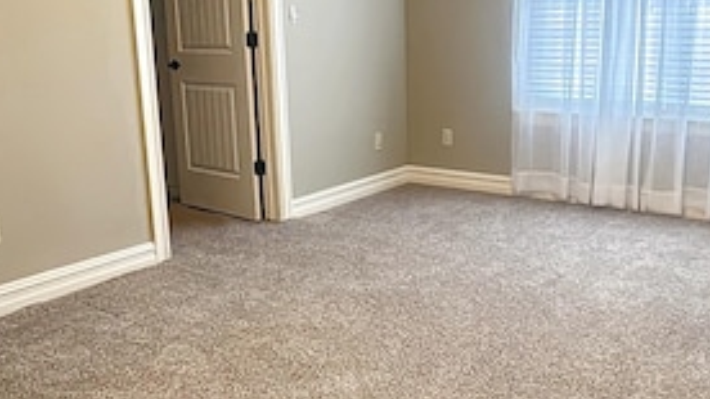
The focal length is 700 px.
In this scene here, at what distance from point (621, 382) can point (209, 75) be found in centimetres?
311

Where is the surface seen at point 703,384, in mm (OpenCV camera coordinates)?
(1109, 585, 2123)

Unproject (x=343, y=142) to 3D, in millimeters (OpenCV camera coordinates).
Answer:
(-52, -380, 4645)

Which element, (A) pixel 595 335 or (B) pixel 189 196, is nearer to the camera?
(A) pixel 595 335

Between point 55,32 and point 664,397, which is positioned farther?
point 55,32

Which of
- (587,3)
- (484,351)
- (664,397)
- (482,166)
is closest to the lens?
(664,397)

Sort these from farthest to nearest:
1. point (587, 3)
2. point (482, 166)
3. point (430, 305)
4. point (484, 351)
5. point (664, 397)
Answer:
point (482, 166)
point (587, 3)
point (430, 305)
point (484, 351)
point (664, 397)

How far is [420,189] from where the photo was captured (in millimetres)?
4946

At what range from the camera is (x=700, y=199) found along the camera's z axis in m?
3.86

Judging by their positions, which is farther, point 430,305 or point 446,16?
point 446,16

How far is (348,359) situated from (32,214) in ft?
5.15

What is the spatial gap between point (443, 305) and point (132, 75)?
180 centimetres

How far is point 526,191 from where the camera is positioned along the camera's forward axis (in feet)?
15.0

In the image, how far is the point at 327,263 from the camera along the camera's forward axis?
347 centimetres

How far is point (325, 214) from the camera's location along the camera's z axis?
4.36m

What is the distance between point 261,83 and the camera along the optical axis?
4.15 m

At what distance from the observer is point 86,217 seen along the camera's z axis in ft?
10.9

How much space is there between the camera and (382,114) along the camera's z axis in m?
4.90

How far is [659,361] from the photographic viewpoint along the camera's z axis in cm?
229

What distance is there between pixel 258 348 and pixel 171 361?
0.96ft

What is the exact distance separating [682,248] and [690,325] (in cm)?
97

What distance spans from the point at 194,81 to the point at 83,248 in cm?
153

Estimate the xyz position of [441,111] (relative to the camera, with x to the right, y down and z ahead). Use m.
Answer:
(0.63, -0.63, 4.92)
